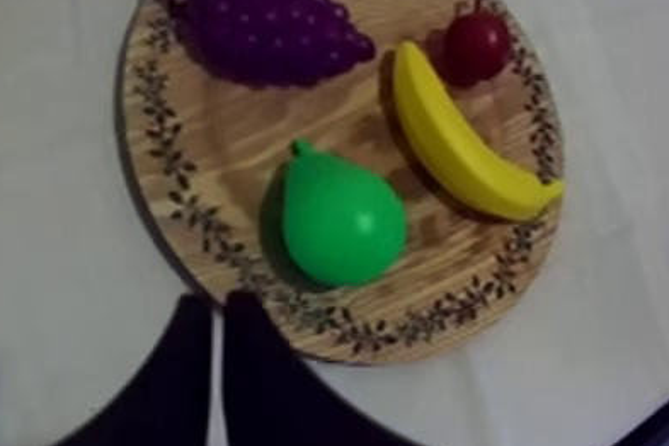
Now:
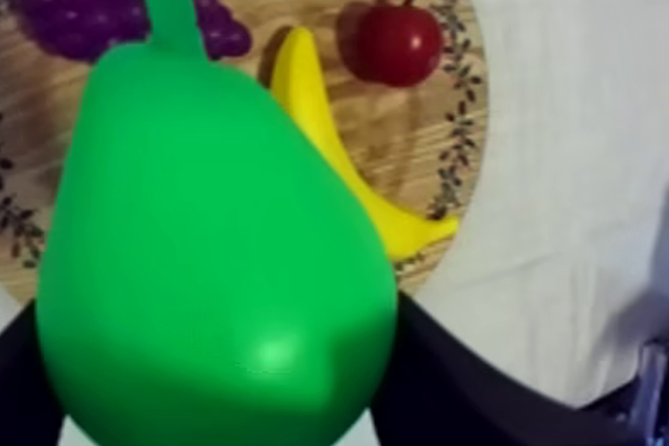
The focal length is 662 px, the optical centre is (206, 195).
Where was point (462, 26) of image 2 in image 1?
[515, 38]
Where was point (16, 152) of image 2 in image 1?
[196, 156]
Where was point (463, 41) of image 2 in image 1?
[519, 49]
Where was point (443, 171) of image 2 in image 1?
[535, 150]
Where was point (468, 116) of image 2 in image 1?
[541, 105]
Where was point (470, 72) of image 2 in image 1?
[532, 71]
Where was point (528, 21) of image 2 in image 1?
[559, 37]
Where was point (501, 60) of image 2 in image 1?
[549, 67]
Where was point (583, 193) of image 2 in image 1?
[644, 168]
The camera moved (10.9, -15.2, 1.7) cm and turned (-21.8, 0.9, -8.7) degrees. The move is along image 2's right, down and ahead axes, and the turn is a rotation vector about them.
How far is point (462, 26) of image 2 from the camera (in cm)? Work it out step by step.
Match in image 1: (515, 38)
Lens distortion: too large to triangulate
Depth by eye: about 41.3 cm
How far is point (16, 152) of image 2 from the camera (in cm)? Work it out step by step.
Match in image 1: (196, 156)
Lens distortion: too large to triangulate
Depth by eye: about 35.8 cm
